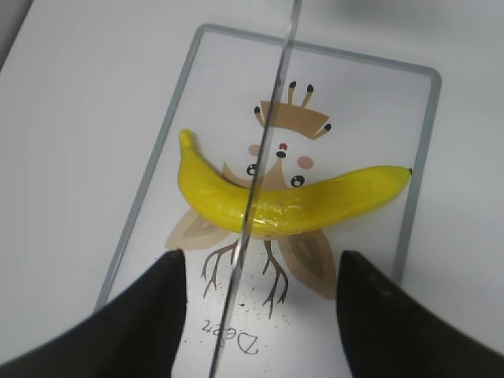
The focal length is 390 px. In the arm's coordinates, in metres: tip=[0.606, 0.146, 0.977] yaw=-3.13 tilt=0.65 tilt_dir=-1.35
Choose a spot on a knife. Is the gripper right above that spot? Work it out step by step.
Knife: pixel (237, 267)
Going straight down, the gripper lands at: (295, 286)
Error right in the image ≈ -0.046 m
Error up in the image ≈ 0.015 m
Image right, in the arm's axes = (cos(yaw), sin(yaw)) = (cos(-3.13), sin(-3.13)) = (-1.000, -0.012)
Image up, in the arm's axes = (-sin(yaw), cos(yaw)) = (0.012, -1.000)
Move = error right × image right + error up × image up = -0.046 × (-1.000, -0.012) + 0.015 × (0.012, -1.000) = (0.046, -0.014) m
New position = tip + move = (0.606, 0.146) + (0.046, -0.014) = (0.652, 0.132) m
Length of the move = √(0.046² + (-0.014)²) = 0.048 m
Lined up (within 0.02 m)? 0.048 ≥ 0.02, so no
